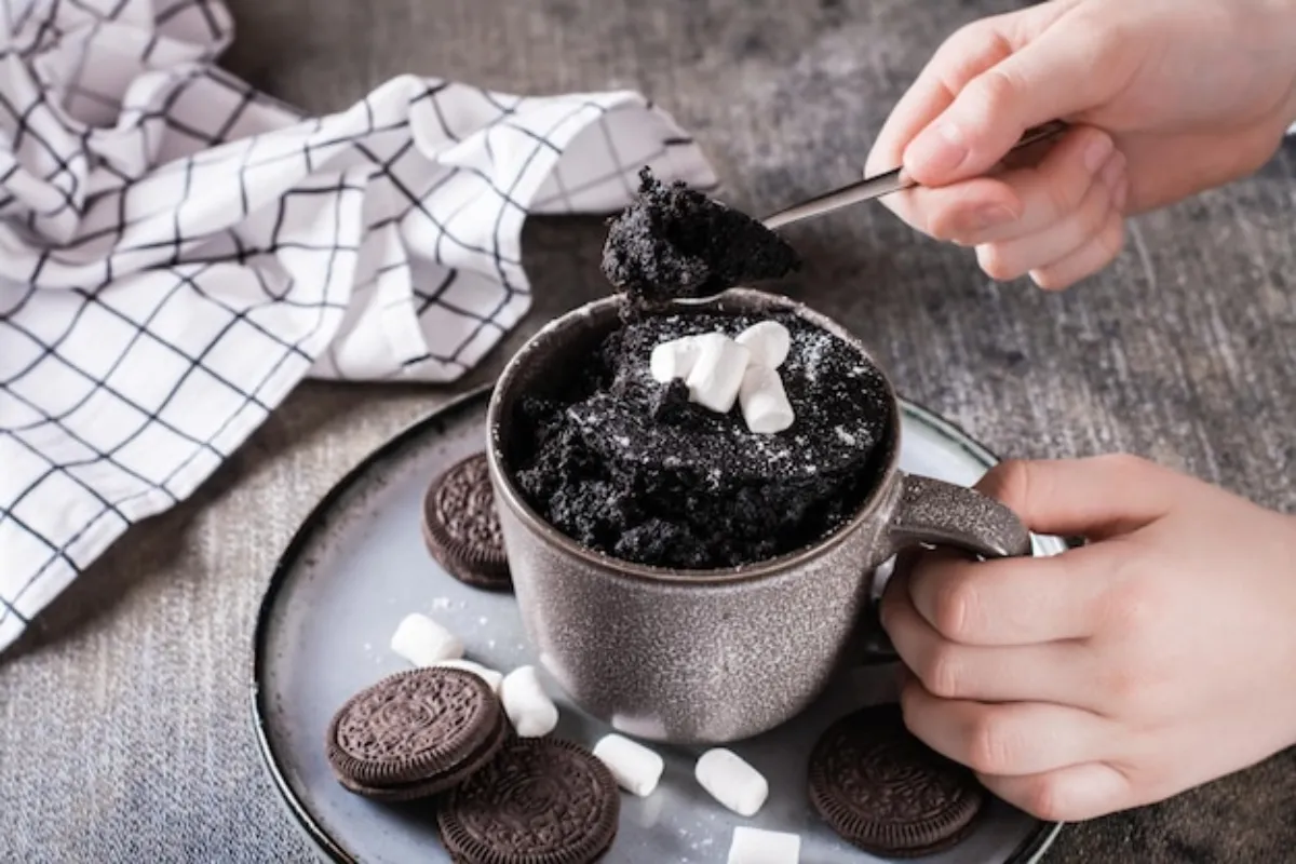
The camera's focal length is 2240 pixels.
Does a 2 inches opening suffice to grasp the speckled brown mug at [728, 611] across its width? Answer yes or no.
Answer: no
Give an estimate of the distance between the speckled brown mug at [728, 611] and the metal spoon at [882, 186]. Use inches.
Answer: 5.6
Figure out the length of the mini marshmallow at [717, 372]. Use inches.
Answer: 0.7
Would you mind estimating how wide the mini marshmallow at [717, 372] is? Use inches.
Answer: 0.5
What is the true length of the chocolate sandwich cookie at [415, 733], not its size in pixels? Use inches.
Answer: 1.7
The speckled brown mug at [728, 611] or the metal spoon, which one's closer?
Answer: speckled brown mug
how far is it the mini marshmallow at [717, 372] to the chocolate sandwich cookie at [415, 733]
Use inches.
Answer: 4.4
